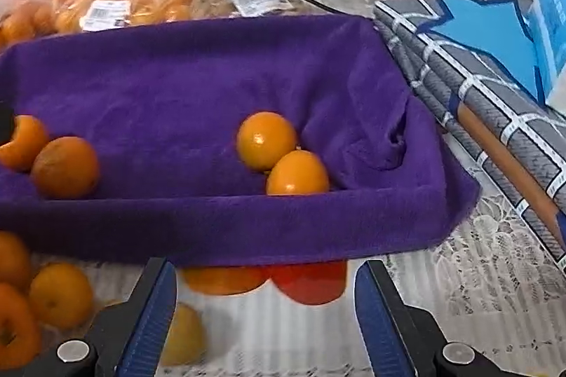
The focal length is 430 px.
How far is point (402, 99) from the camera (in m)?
0.251
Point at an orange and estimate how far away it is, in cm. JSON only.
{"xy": [266, 136], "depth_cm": 24.2}
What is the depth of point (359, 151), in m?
0.257
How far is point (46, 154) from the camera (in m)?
0.232
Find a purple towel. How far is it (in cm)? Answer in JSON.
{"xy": [160, 101], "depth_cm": 31.9}
